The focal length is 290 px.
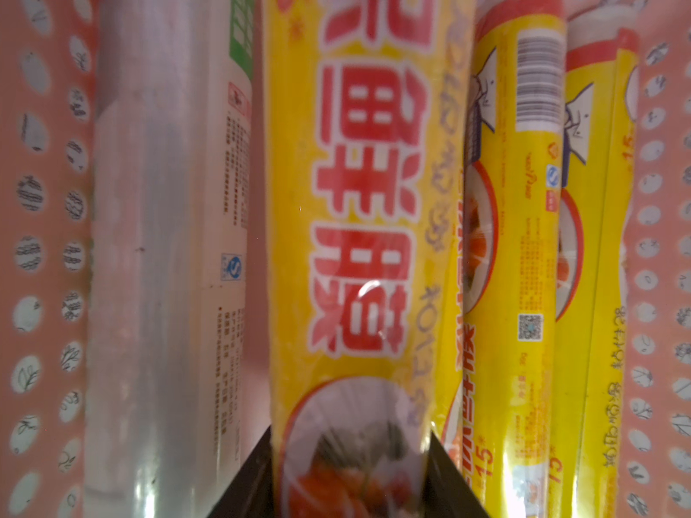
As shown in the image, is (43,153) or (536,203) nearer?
(43,153)

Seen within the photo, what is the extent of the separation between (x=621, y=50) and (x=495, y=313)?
0.12 metres

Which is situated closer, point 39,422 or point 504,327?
point 39,422

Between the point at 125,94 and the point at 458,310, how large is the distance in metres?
0.13

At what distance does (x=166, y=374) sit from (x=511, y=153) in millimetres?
152

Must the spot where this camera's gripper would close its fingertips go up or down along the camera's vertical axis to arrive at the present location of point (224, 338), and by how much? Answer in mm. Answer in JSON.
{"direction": "up", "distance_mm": 27}

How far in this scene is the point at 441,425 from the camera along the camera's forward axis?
0.11 metres

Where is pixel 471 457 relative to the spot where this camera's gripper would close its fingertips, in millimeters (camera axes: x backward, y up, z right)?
(-38, -35, 56)

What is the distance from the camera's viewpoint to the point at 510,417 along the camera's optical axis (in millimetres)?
124

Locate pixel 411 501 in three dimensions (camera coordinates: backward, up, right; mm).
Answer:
(-59, -47, 14)

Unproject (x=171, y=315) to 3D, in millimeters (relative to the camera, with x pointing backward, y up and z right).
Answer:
(-89, -16, -53)

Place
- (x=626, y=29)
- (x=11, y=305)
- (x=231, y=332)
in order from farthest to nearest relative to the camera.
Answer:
(x=626, y=29) > (x=231, y=332) > (x=11, y=305)

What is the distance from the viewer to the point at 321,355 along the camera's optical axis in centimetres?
5.4

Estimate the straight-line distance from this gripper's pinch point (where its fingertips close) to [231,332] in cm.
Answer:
5.2

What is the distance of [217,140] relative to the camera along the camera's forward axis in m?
0.10

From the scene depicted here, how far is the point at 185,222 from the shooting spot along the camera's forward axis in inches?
3.59

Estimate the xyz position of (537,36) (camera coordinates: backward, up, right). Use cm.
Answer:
(-12.3, 8.8, 8.1)

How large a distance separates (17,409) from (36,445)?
1.2cm

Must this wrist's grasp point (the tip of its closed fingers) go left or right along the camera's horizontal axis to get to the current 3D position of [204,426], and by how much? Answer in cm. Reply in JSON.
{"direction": "left", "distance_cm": 4.8}

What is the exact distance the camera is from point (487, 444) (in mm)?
128

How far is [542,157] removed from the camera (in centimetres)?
12.3

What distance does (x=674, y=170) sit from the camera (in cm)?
12.9

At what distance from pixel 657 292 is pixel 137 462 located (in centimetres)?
21.4

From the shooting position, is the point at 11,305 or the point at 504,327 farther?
the point at 504,327

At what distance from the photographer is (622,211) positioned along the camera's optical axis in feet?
0.42

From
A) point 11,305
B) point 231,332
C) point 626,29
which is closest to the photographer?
point 11,305

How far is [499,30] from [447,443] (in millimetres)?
167
